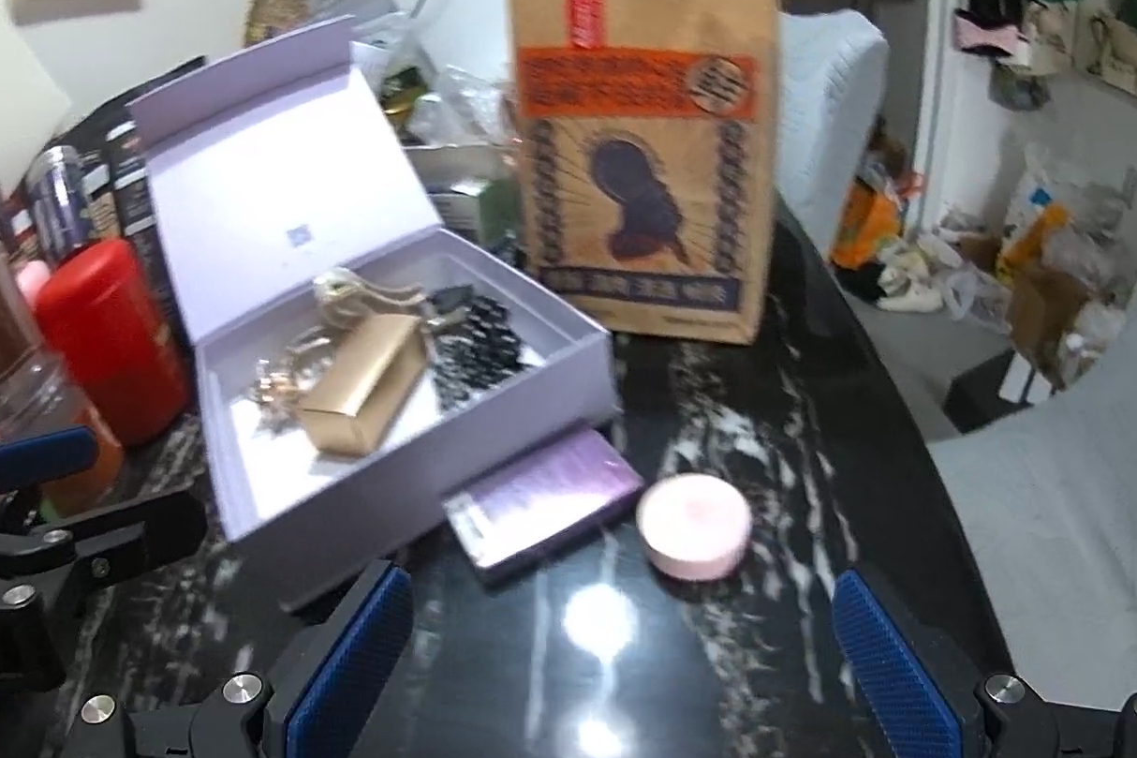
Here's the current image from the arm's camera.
gripper opening for the round pink tin - 5.2 cm
the round pink tin distance from viewpoint - 25.4 cm
range the brown paper bag at x=651, y=158 to the open lilac box at x=541, y=374 - 14.5 cm
Euclidean the round pink tin at x=694, y=524–the flat purple case at x=547, y=503 - 7.2 cm
the gold carton distance to camera - 31.7 cm
